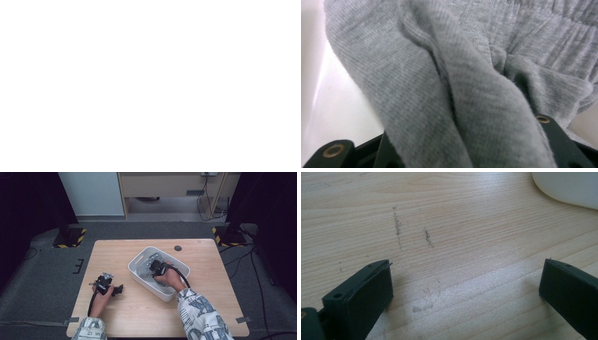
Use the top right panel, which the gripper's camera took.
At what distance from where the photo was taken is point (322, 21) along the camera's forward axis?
112mm

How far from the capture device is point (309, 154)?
95 mm

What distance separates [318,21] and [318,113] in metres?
0.067

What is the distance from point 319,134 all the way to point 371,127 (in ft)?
0.102

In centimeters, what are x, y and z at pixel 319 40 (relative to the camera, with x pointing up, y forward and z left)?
(3.1, 10.9, 9.3)

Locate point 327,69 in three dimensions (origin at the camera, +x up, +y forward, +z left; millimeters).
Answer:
(10, 106, 86)

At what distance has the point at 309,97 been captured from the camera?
101 millimetres

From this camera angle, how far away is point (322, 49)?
108 millimetres

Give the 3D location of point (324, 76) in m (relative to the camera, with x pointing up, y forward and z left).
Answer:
(0.005, 0.105, 0.087)

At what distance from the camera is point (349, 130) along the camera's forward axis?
0.337 ft

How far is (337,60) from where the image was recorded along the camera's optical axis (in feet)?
0.358

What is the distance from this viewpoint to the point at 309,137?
97mm

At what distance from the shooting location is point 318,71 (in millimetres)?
105

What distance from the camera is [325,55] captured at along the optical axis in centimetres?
10.8

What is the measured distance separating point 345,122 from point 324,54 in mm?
51
